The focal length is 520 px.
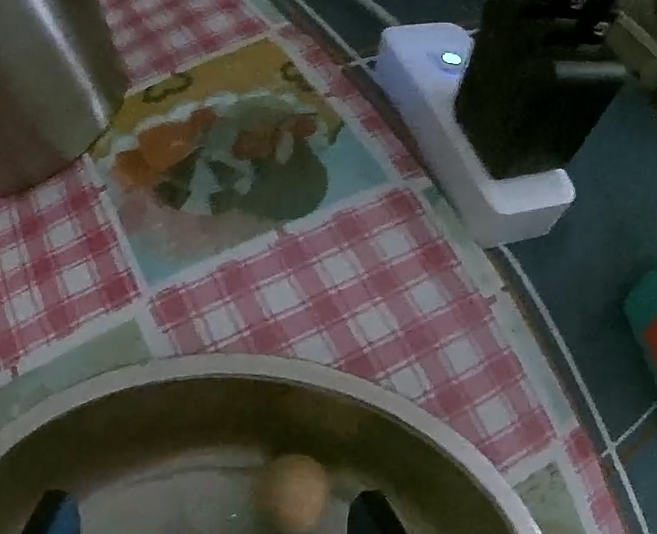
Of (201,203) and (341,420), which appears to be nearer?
(341,420)

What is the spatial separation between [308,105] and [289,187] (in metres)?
0.051

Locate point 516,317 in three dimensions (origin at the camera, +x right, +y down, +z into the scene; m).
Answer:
(0.079, 0.018, 0.205)

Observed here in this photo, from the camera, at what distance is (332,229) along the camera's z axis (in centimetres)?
21.4

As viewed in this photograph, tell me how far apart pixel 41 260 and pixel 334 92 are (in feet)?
0.524

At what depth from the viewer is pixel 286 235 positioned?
211 mm

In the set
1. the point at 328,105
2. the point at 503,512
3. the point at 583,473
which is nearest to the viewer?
the point at 503,512

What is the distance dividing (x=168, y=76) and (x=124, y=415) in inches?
7.18

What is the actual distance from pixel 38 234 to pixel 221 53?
5.37 inches

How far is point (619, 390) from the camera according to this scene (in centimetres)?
19.8

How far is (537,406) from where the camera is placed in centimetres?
18.9

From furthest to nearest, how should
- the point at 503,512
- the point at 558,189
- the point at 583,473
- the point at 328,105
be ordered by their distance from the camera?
the point at 328,105
the point at 558,189
the point at 583,473
the point at 503,512

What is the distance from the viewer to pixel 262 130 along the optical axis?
9.24 inches

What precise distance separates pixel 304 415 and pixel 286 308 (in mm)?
51

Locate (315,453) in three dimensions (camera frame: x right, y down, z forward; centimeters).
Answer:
(-0.3, 6.1, 16.3)

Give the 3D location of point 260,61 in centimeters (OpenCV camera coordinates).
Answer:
(-3.1, -11.0, 25.7)

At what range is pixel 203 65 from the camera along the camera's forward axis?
0.840ft

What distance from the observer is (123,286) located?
0.194m

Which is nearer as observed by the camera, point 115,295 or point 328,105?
point 115,295

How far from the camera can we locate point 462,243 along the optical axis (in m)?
0.217

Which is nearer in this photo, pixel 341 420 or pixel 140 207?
pixel 341 420

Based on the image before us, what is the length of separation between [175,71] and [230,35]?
3.9cm

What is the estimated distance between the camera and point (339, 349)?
0.629 feet
